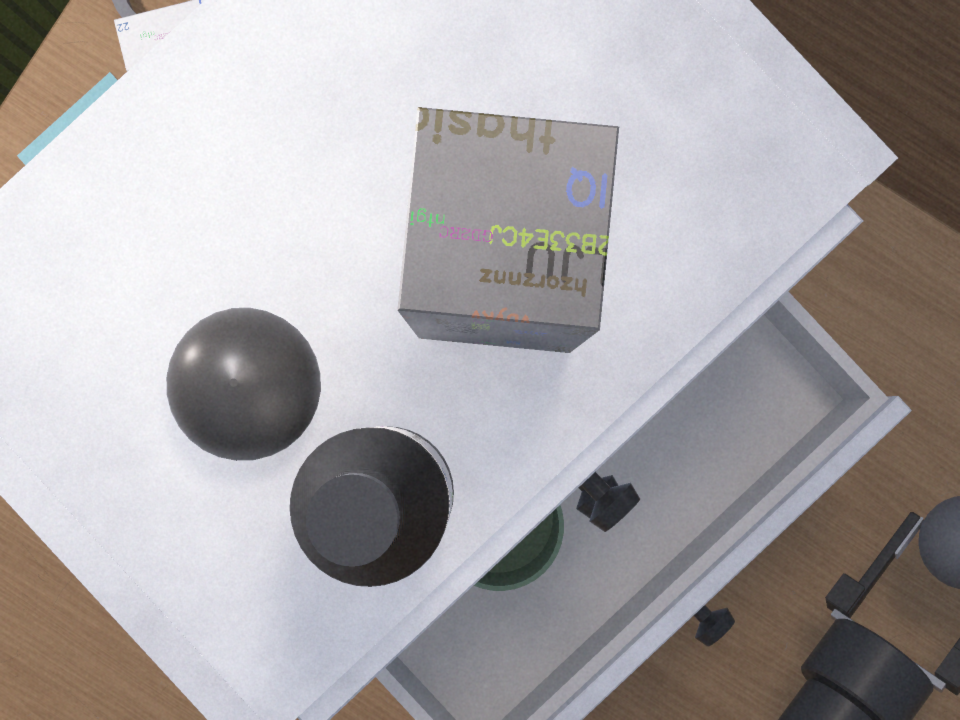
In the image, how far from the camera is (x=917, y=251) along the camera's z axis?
149.3 centimetres

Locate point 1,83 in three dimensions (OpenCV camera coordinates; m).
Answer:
(-0.574, -0.332, 2.220)

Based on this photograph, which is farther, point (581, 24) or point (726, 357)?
point (726, 357)

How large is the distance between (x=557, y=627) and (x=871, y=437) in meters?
0.246

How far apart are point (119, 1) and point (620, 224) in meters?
0.761

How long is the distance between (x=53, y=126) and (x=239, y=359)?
78.6cm

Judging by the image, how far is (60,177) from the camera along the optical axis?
84.1 cm

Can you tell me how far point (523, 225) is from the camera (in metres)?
0.623

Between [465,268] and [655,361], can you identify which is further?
[655,361]

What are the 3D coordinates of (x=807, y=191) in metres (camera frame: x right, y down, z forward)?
(0.149, -0.077, 0.840)

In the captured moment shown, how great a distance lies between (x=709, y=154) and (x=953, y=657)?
57.0 cm

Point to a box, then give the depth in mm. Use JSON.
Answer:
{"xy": [507, 229], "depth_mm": 623}

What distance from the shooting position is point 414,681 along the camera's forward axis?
1185mm

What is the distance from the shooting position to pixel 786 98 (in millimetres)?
841

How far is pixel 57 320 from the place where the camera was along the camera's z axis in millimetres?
838

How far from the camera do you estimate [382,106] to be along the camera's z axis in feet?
2.761

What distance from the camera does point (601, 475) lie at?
1.213 meters
